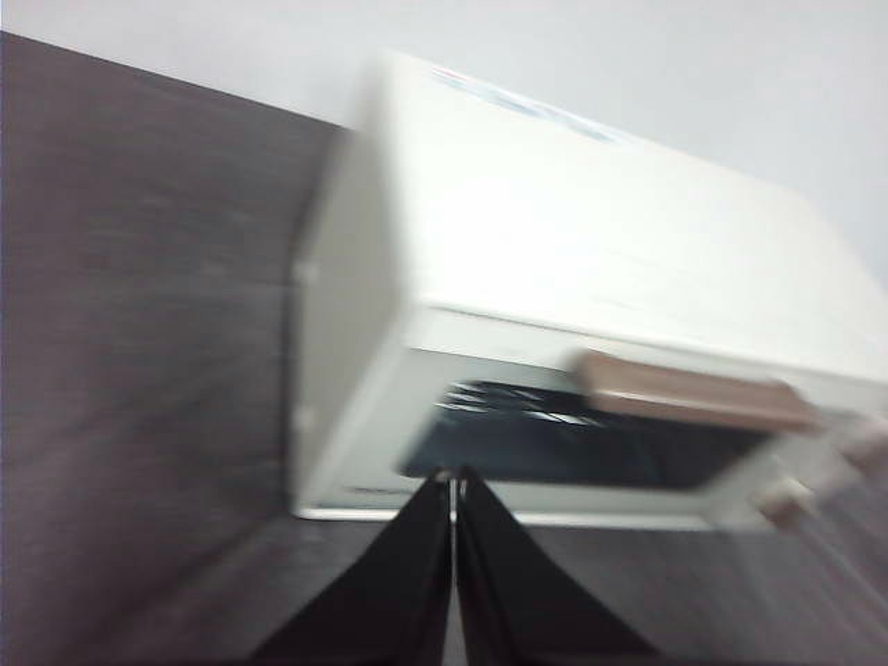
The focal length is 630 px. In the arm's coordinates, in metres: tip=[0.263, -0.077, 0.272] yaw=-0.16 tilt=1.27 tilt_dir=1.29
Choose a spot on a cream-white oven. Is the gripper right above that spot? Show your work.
Cream-white oven: at (557, 304)
Going straight down, the gripper lands: below the picture
Error right in the picture ≈ 0.059 m
Error up in the picture ≈ 0.135 m
Picture right, in the arm's axes = (cos(yaw), sin(yaw)) = (cos(-0.16), sin(-0.16)) = (0.987, -0.159)
Picture up, in the arm's axes = (-sin(yaw), cos(yaw)) = (0.159, 0.987)
Move = error right × picture right + error up × picture up = 0.059 × (0.987, -0.159) + 0.135 × (0.159, 0.987) = (0.080, 0.124) m
Target = tip + move = (0.263, -0.077) + (0.080, 0.124) = (0.343, 0.047) m
Distance to move = √(0.080² + 0.124²) = 0.148 m
Lined up (within 0.02 m)? 0.148 ≥ 0.02, so no
